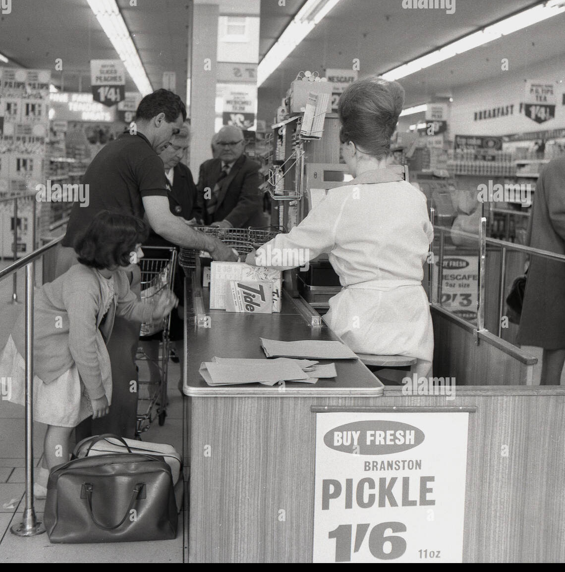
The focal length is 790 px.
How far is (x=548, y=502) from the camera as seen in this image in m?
2.29

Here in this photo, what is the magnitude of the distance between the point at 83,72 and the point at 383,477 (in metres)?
20.7

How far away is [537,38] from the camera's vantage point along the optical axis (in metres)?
13.6

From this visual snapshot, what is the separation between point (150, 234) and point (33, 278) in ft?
6.30

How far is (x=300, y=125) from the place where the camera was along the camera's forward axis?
3476 millimetres

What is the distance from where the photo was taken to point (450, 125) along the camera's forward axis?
73.4 ft

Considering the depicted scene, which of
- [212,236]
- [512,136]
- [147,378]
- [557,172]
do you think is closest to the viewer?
[212,236]

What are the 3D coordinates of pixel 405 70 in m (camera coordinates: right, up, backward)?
(2.85, 5.01, -18.25)

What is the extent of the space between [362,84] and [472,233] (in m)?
1.22

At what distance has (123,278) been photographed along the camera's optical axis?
131 inches

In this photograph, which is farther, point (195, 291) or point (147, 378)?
point (147, 378)

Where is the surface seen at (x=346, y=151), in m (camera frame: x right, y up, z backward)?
(0.22, 0.47, -2.72)

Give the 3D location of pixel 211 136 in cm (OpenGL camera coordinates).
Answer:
(-80, 167, -878)

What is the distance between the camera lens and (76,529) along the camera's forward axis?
280cm

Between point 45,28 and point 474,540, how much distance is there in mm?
14922

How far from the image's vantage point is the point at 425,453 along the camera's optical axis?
2239 millimetres

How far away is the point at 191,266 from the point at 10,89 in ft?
29.3

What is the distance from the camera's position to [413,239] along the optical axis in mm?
2661

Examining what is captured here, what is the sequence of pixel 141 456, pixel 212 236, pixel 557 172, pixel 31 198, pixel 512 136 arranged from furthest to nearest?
1. pixel 512 136
2. pixel 31 198
3. pixel 557 172
4. pixel 212 236
5. pixel 141 456

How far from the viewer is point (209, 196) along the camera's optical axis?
6.38 m

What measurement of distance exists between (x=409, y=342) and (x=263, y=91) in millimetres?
23463

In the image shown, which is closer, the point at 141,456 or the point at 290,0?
the point at 141,456
